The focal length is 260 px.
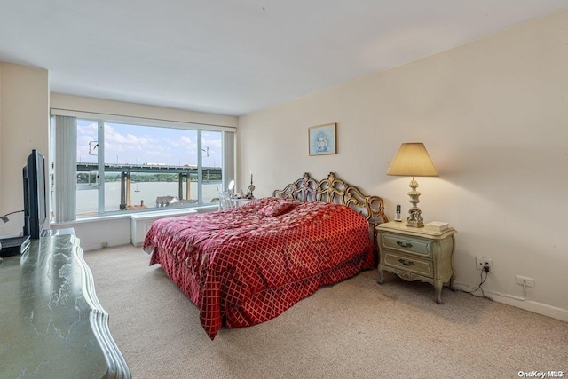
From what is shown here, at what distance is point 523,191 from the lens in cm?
226

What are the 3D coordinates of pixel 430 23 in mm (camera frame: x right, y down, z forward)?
(1216, -1374, 2188)

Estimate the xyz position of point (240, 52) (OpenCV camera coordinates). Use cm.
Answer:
(-44, -138, 267)

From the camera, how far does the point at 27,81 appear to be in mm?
2980

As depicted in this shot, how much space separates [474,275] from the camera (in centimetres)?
255

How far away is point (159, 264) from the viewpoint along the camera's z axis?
11.4 ft

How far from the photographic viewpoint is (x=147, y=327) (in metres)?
2.08

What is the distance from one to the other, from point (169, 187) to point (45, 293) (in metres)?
4.63

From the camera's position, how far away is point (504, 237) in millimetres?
2365

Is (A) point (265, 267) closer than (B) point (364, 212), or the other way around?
(A) point (265, 267)

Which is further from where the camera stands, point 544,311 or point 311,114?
point 311,114

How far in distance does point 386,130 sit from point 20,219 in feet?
14.2

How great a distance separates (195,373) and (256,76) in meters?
3.08

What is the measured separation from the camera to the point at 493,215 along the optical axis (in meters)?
2.42

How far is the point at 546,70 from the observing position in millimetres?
2129

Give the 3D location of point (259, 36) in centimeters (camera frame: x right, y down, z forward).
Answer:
(-22, -136, 236)

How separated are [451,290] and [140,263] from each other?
3695 millimetres

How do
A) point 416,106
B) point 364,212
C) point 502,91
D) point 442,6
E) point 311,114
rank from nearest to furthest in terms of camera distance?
point 442,6 < point 502,91 < point 416,106 < point 364,212 < point 311,114

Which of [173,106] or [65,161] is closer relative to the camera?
[65,161]

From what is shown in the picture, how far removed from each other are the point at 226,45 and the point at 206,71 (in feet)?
2.39

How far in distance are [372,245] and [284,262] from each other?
53.7 inches

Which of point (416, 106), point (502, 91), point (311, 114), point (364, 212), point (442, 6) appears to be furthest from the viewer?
point (311, 114)

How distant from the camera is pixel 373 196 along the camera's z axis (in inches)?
130
